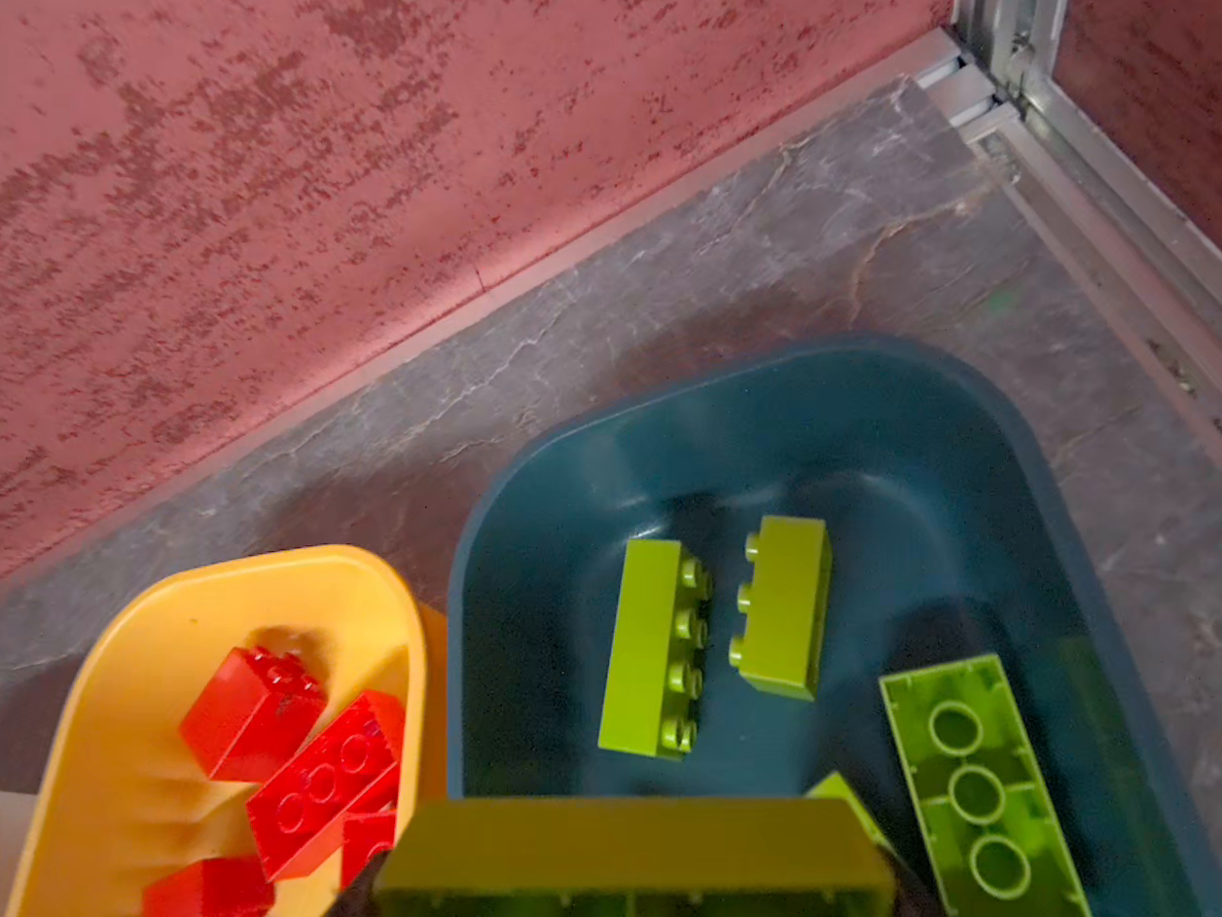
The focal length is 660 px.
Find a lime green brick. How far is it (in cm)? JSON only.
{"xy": [653, 683], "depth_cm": 20.3}
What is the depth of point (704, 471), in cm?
22.9
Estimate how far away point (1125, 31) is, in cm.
26.8
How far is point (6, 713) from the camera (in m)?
0.37
